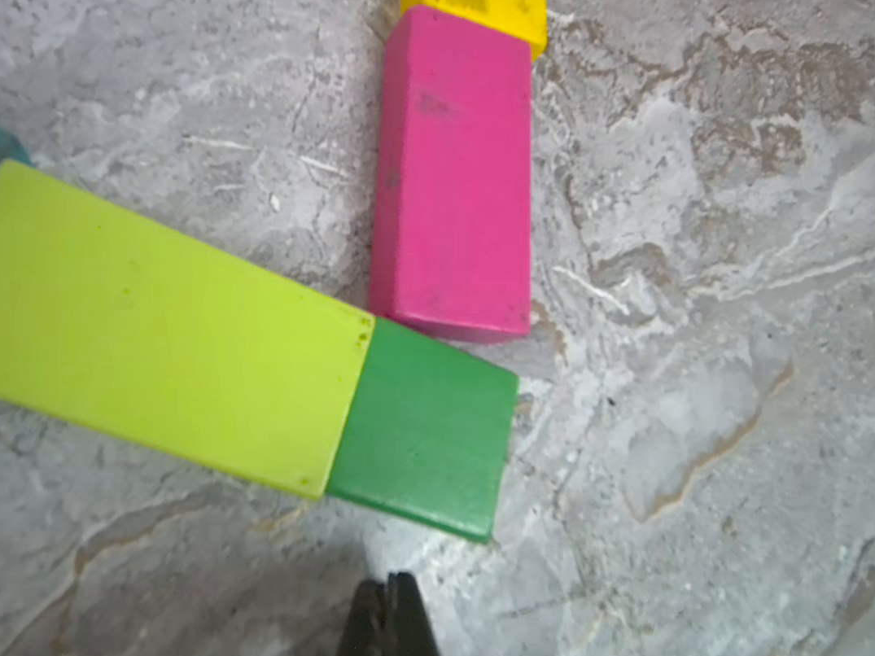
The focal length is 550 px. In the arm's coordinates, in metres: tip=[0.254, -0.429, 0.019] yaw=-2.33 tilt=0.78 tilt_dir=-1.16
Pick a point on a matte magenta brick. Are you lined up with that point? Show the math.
Matte magenta brick: pixel (451, 177)
Spot straight below the gripper: (379, 592)
Offset right in the picture ≈ 0.008 m
Offset up in the picture ≈ 0.070 m
Picture right, in the arm's axes = (cos(yaw), sin(yaw)) = (cos(-2.33), sin(-2.33)) = (-0.688, -0.725)
Picture up, in the arm's axes = (-sin(yaw), cos(yaw)) = (0.725, -0.688)
Move = offset right × picture right + offset up × picture up = 0.008 × (-0.688, -0.725) + 0.070 × (0.725, -0.688) = (0.045, -0.054) m
Goal = tip + move = (0.254, -0.429) + (0.045, -0.054) = (0.299, -0.483) m
Length of the move = √(0.045² + (-0.054)²) = 0.070 m
Lined up (within 0.02 m)? 0.070 ≥ 0.02, so no
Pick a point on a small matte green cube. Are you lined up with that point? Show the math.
Small matte green cube: pixel (422, 446)
Spot straight below the gripper: (379, 592)
Offset right in the picture ≈ 0.002 m
Offset up in the picture ≈ 0.024 m
Picture right, in the arm's axes = (cos(yaw), sin(yaw)) = (cos(-2.33), sin(-2.33)) = (-0.688, -0.725)
Picture up, in the arm's axes = (-sin(yaw), cos(yaw)) = (0.725, -0.688)
Move = offset right × picture right + offset up × picture up = 0.002 × (-0.688, -0.725) + 0.024 × (0.725, -0.688) = (0.016, -0.018) m
Goal = tip + move = (0.254, -0.429) + (0.016, -0.018) = (0.270, -0.447) m
Length of the move = √(0.016² + (-0.018)²) = 0.024 m
Lined up (within 0.02 m)? 0.024 ≥ 0.02, so no
